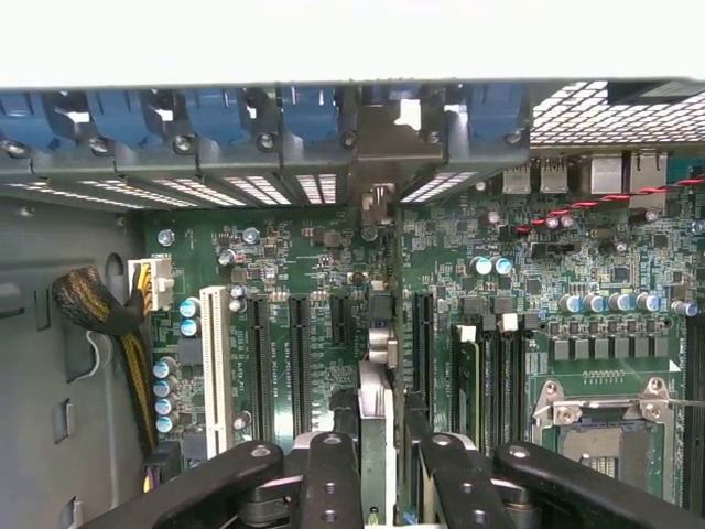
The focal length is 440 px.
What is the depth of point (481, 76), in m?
0.066
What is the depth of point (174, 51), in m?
0.064
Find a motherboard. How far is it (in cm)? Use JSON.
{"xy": [544, 313], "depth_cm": 22.2}
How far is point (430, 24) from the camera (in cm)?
6.5
